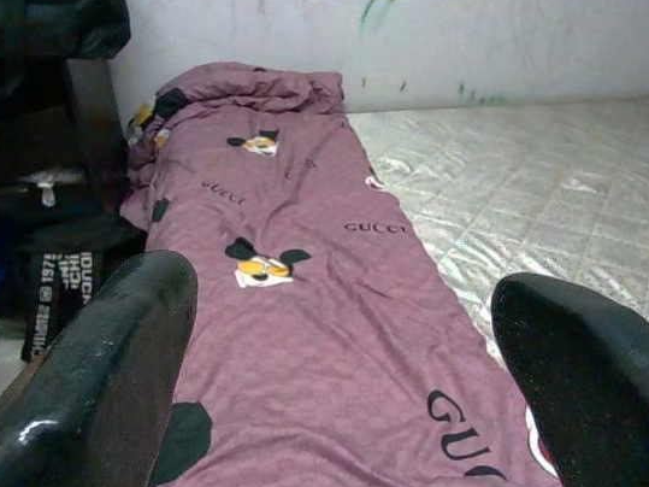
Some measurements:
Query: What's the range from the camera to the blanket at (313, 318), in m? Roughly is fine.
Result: 0.65 metres from the camera.
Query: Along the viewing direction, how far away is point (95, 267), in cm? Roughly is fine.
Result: The depth is 99 centimetres.
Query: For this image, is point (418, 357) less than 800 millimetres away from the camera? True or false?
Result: True
